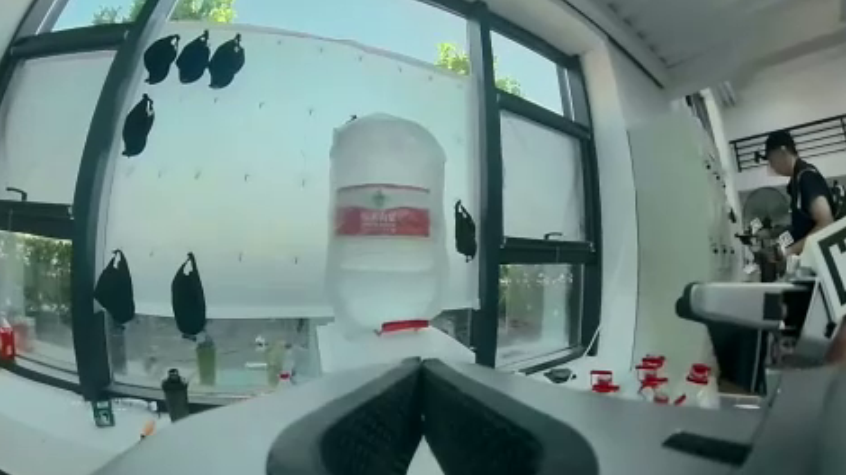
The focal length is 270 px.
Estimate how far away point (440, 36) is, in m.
1.457
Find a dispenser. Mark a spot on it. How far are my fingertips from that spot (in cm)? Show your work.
Where the fingertips would meet: at (435, 346), depth ≈ 11.0 cm
Dispenser: at (382, 243), depth ≈ 52.0 cm
Forward = object depth - fingertip depth = 52.0 - 11.0 = 41.0 cm
Right of the fingertips ≈ -7.5 cm
Down from the fingertips ≈ -1.0 cm
Straight-line distance = sqrt(forward^2 + right^2 + down^2) = sqrt(41.0^2 + (-7.5)^2 + (-1.0)^2) = 41.7 cm
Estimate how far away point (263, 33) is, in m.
1.059
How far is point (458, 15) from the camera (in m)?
1.519
